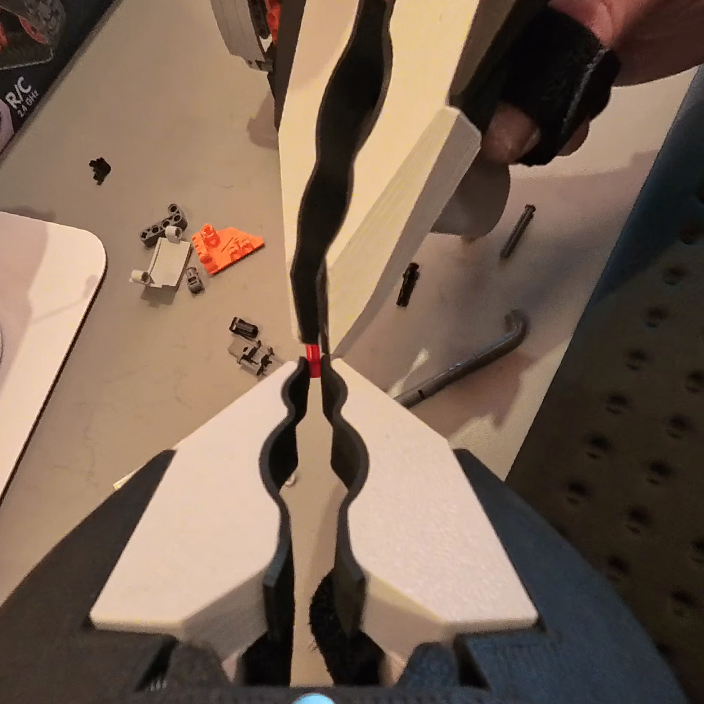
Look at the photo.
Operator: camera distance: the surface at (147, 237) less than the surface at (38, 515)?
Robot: No
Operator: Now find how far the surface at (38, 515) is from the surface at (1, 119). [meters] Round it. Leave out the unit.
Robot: 0.30
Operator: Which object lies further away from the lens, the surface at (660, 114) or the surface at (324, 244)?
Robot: surface at (660, 114)
